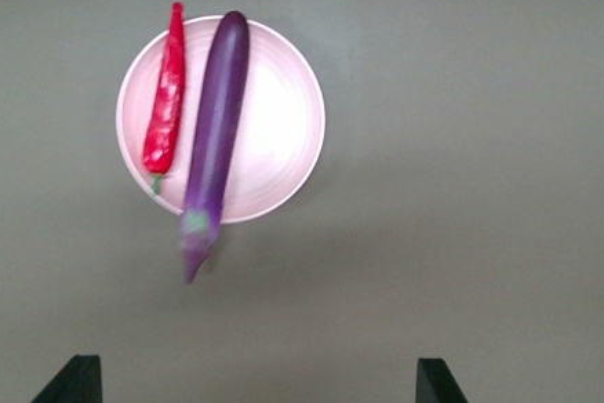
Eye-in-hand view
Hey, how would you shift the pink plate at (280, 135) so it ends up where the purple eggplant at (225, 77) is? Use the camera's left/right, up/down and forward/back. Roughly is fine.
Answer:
Left 50mm / up 51mm / back 39mm.
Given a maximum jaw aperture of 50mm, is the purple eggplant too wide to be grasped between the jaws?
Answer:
No.
